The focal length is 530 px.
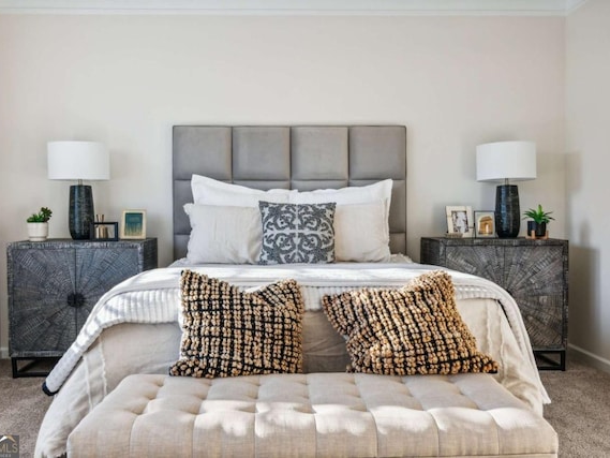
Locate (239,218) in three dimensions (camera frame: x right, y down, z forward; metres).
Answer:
(-0.39, -0.06, 3.21)

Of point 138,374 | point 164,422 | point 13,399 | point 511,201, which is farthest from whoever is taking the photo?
point 511,201

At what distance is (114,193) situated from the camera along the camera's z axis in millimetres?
3736

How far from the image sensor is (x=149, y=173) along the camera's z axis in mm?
3745

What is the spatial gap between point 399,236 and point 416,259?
0.25 meters

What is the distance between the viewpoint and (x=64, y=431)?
6.04 ft

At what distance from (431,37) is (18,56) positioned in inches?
114

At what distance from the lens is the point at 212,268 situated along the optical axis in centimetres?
259

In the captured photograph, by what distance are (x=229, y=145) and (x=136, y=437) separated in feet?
8.43

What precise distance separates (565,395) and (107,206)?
3084 mm

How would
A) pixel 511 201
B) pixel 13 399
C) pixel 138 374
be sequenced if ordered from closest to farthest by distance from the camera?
pixel 138 374, pixel 13 399, pixel 511 201

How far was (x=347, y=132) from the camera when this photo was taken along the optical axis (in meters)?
3.74

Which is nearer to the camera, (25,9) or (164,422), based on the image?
(164,422)

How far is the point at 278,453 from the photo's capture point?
1.38 m

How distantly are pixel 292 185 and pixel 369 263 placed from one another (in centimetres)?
92

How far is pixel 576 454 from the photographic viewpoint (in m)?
2.16

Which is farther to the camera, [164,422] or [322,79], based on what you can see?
[322,79]

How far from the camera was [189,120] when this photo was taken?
374 cm

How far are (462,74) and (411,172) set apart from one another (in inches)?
31.0

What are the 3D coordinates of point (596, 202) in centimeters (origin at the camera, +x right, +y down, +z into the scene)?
(187, -17, 348)

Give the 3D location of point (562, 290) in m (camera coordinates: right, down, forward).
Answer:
(1.59, 0.38, 3.34)

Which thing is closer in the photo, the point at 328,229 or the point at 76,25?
the point at 328,229

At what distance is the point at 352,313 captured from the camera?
2003mm
